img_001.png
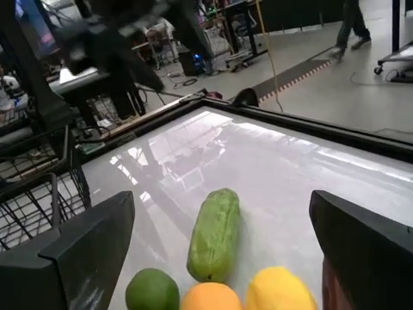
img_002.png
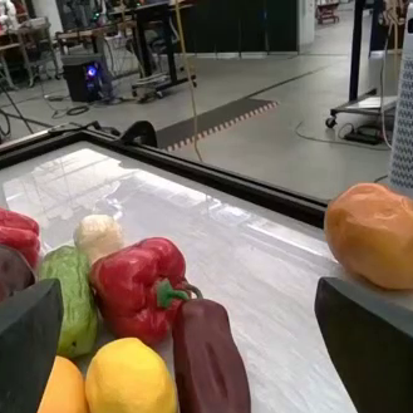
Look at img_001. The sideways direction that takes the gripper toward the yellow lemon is right.
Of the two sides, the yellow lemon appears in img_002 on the left.
